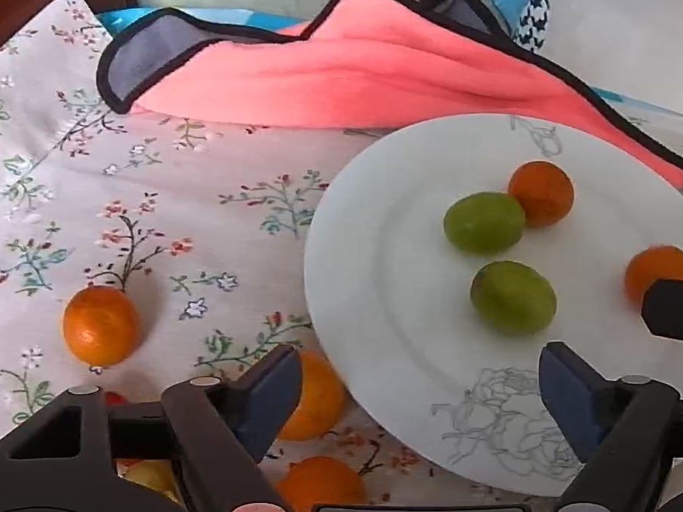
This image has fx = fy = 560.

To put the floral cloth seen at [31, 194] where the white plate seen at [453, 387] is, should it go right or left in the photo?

right

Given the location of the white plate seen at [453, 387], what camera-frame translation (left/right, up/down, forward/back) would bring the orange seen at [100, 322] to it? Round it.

right 5 inches, then down 1 inch, then forward 1 inch

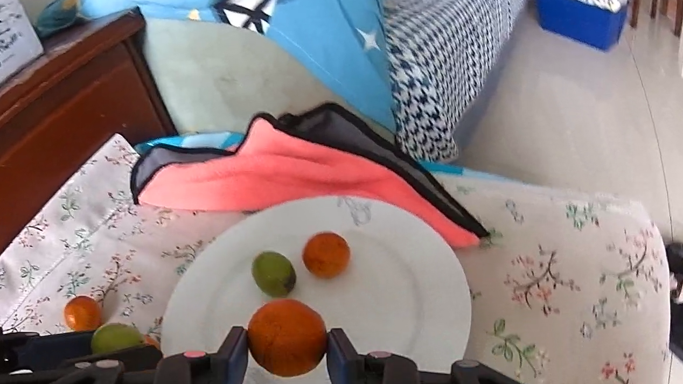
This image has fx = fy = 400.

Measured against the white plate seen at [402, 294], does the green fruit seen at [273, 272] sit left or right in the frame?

left

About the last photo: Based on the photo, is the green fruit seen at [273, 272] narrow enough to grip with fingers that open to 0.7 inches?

no

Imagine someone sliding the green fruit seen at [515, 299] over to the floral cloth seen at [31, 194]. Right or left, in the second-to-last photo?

left

